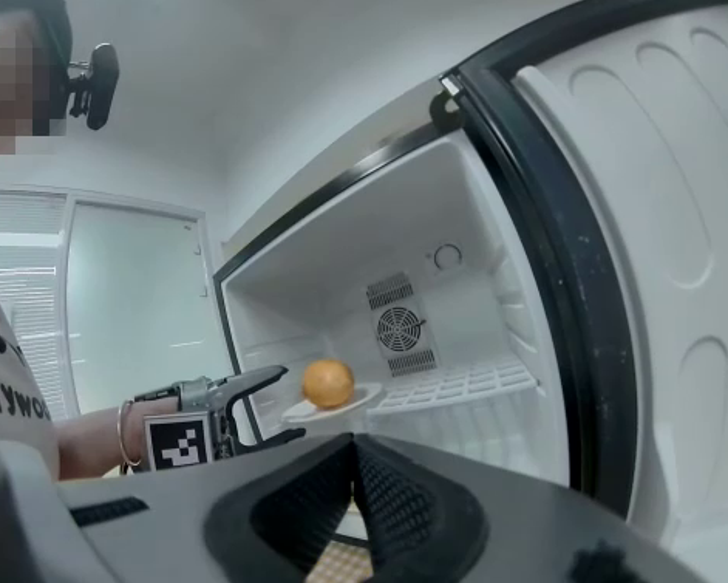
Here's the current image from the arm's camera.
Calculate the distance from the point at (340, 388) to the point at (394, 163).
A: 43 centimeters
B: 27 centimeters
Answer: B
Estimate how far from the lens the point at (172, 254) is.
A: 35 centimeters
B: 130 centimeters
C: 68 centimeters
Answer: B
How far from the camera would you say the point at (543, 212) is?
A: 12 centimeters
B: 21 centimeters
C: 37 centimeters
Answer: A
